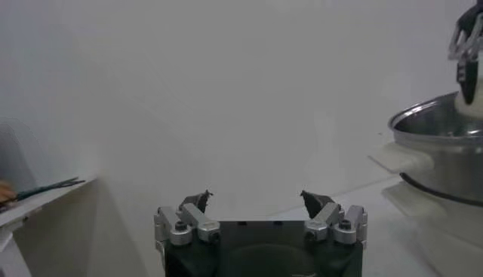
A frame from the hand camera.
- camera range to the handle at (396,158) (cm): 31.7
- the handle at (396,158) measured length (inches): 2.7
